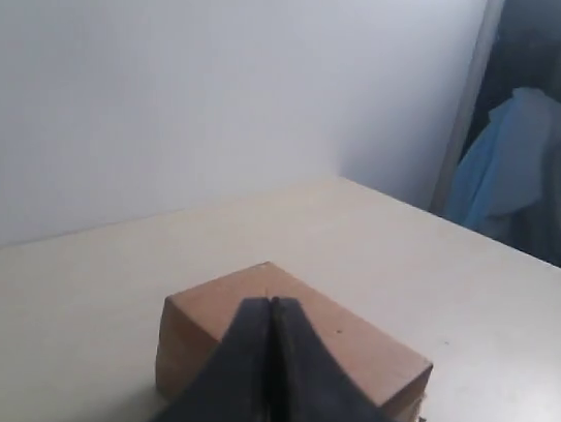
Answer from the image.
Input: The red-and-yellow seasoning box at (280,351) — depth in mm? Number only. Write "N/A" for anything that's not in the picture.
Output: N/A
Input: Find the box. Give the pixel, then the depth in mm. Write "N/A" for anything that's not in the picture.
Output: (354,348), 421 millimetres
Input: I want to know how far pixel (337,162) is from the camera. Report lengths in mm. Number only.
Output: 1139
